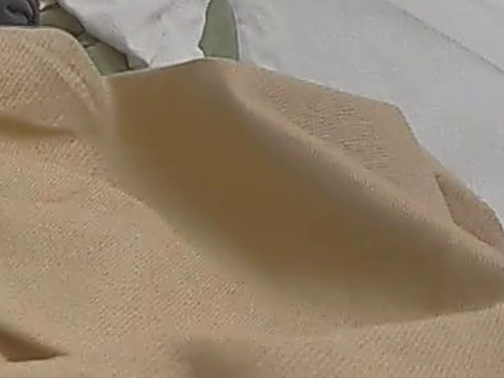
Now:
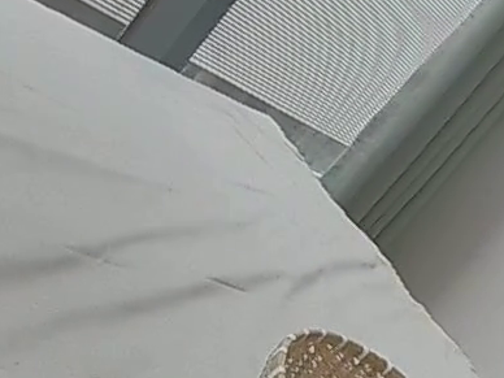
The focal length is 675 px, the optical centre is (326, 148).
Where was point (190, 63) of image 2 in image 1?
out of view
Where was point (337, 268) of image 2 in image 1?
out of view
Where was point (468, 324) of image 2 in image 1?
out of view
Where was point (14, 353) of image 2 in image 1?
out of view
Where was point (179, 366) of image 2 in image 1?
out of view
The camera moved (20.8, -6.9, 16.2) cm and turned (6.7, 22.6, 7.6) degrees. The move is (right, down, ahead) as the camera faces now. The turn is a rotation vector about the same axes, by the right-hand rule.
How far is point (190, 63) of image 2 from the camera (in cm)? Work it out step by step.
In image 1: out of view, so can't triangulate
Depth by eye: about 152.7 cm
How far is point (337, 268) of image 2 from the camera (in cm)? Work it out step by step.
In image 1: out of view, so can't triangulate
Depth by eye: about 115.4 cm
